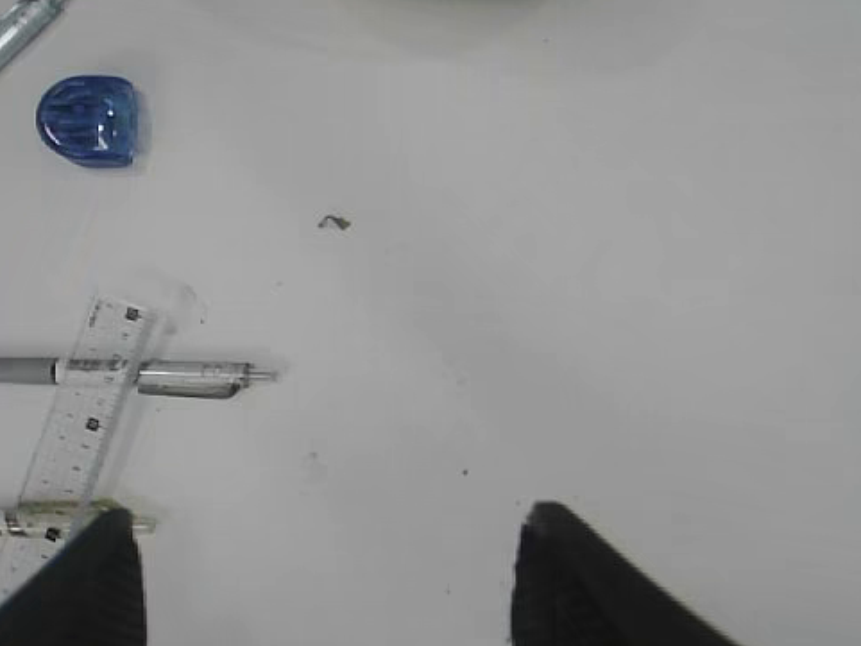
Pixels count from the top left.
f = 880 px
object width the blue pencil sharpener: 42 mm
viewer distance to the blue pencil sharpener: 375 mm
depth at the ruler: 377 mm
the ruler @ [97, 417]–the blue pencil sharpener @ [88, 122] distance: 126 mm
